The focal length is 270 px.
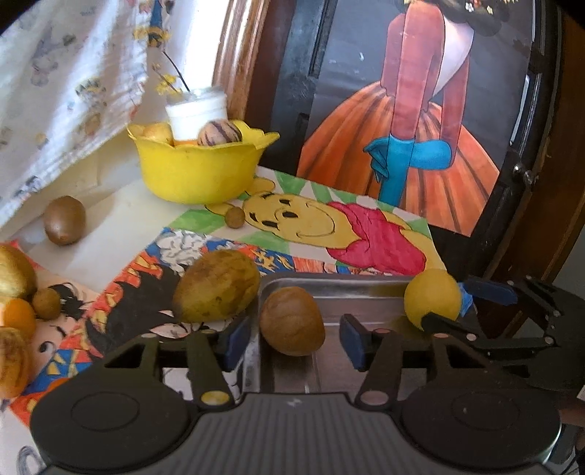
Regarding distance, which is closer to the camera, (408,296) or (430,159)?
(408,296)

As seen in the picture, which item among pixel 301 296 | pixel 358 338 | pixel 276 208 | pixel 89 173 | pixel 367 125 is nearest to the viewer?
pixel 358 338

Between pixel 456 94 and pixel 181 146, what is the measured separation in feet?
2.256

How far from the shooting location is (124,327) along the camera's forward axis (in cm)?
17.3

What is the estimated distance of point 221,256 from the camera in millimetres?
193

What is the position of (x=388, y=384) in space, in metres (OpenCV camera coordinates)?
(0.025, 0.035, 0.064)

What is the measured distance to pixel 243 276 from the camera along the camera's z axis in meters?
0.190

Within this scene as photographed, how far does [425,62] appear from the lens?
1.652 ft

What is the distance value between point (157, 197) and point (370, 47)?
599mm

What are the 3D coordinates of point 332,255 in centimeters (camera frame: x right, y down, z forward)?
(4.5, 0.3, 31.6)

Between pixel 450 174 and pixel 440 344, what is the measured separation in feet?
2.429

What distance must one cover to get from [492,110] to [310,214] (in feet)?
2.127

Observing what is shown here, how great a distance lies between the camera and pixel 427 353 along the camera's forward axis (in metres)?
0.086

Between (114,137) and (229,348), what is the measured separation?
366 millimetres

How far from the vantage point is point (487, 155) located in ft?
1.985

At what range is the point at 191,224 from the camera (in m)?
0.313

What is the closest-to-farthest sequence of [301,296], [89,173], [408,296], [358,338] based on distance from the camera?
[358,338]
[301,296]
[408,296]
[89,173]

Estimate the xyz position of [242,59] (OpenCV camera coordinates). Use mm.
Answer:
(-92, -345, 385)

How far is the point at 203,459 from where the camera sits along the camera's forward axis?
0.128 feet

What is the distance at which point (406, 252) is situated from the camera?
37.6cm

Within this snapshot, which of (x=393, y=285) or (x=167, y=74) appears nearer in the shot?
(x=393, y=285)

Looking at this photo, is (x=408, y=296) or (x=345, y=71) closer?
(x=408, y=296)

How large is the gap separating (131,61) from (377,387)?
0.412m
